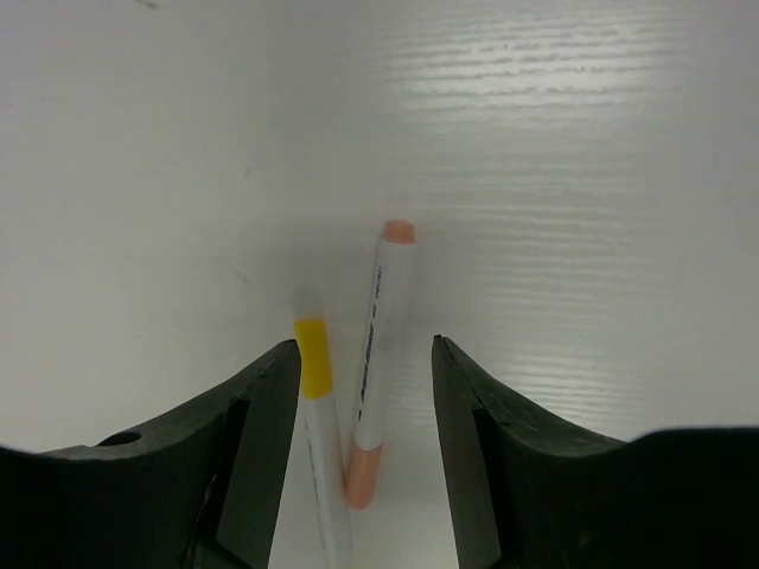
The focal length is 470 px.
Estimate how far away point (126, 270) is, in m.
0.194
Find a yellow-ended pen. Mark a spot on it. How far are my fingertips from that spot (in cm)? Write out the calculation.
Where the fingertips would meet: at (365, 348), depth ~ 14.9 cm
Yellow-ended pen: at (320, 409), depth ~ 19.3 cm
Ahead = object depth - fingertip depth = 19.3 - 14.9 = 4.4 cm
Right of the fingertips ~ -2.0 cm
Down from the fingertips ~ 3.1 cm
Total distance = sqrt(ahead**2 + right**2 + down**2) = sqrt(4.4**2 + (-2.0)**2 + 3.1**2) = 5.7 cm
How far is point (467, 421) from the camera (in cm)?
8.5
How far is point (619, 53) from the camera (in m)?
0.157
